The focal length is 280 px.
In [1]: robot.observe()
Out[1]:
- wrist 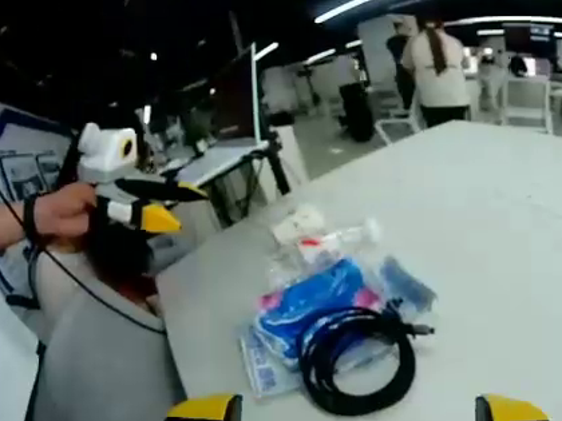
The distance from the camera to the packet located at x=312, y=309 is 0.28 meters.
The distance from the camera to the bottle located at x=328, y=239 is 0.36 meters.
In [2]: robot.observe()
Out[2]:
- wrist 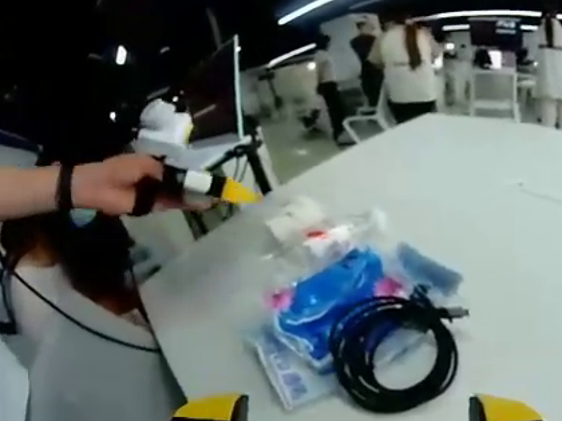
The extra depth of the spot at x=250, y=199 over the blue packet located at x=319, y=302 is 0.09 meters.
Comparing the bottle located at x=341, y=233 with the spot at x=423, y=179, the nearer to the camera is the bottle located at x=341, y=233.
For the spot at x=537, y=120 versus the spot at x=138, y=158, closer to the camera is the spot at x=138, y=158.
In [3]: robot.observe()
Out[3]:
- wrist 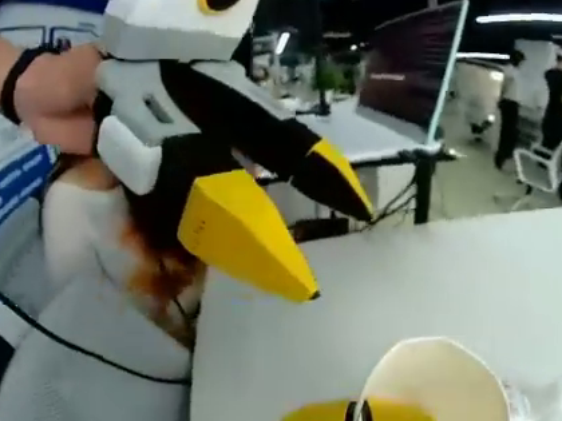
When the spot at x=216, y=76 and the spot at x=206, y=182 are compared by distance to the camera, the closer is the spot at x=206, y=182.
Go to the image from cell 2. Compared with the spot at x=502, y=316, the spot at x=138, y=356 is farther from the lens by 0.12 meters.
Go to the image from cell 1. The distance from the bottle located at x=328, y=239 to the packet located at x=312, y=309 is 0.11 meters.
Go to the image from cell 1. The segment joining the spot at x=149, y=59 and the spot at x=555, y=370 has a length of 4.66 meters.
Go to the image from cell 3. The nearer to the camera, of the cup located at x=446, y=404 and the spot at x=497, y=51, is the cup located at x=446, y=404.
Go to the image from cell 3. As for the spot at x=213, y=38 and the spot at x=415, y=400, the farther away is the spot at x=213, y=38.
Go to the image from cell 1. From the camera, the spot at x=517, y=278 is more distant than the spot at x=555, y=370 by 0.11 meters.
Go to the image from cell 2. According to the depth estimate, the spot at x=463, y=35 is 2.70 meters from the camera.
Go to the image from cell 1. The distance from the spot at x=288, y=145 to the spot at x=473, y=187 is 1.71 meters.
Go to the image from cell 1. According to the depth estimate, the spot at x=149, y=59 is 3.42 meters from the camera.
